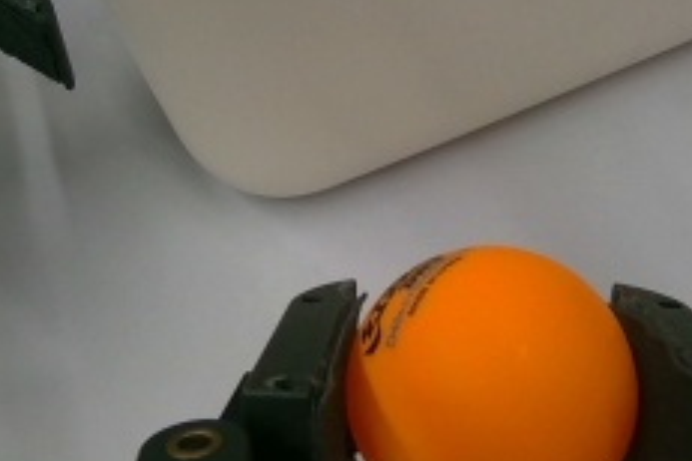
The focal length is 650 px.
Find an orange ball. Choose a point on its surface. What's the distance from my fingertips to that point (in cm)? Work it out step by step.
Where the fingertips would meet: pixel (469, 322), depth ≈ 11.2 cm
Orange ball: pixel (492, 393), depth ≈ 7.5 cm
Forward = object depth − fingertip depth = 7.5 − 11.2 = -3.7 cm
Right of the fingertips ≈ 0.0 cm
Down from the fingertips ≈ 0.6 cm
Total distance = √(forward² + right² + down²) = √((-3.7)² + 0.0² + 0.6²) = 3.7 cm
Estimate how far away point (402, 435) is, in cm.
7.9
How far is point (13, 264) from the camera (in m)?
0.195
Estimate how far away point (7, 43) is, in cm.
16.0
